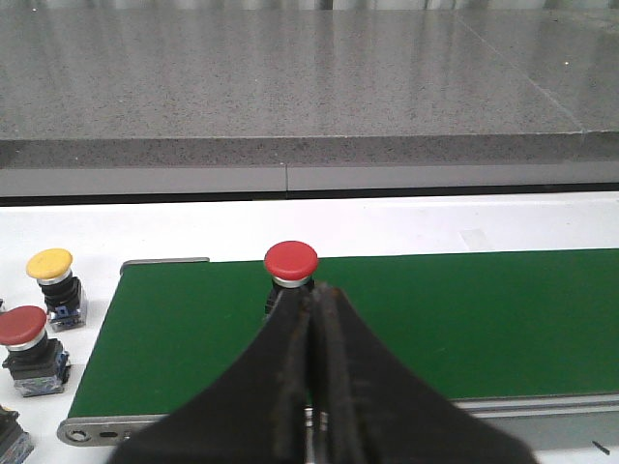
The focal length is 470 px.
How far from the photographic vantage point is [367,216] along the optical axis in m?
0.61

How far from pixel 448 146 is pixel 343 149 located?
13.2 cm

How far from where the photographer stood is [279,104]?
0.66 metres

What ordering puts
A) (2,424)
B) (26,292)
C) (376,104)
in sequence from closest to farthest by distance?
(2,424) < (26,292) < (376,104)

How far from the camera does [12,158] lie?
579mm

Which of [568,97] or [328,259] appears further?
[568,97]

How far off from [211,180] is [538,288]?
40.1cm

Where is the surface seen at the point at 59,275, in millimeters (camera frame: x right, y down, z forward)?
(-222, 57, 423)

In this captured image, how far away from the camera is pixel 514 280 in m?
0.42

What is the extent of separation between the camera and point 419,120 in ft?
2.05

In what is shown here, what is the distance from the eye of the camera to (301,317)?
0.10m

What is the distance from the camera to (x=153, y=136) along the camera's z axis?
57.3 centimetres

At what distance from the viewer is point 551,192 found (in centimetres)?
66.1

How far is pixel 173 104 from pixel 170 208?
0.474ft

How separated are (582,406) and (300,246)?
9.00 inches

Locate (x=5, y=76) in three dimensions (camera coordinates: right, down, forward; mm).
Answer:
(-462, -202, 723)

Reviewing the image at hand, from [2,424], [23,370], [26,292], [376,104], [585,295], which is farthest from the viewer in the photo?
[376,104]

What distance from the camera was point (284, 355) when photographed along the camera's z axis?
0.262ft

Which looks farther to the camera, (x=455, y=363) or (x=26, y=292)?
(x=26, y=292)

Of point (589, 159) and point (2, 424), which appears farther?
point (589, 159)

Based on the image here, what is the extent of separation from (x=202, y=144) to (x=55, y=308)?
24.4 centimetres

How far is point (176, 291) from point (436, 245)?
0.31m

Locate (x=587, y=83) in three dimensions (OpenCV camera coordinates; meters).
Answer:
(0.430, -0.197, 0.742)
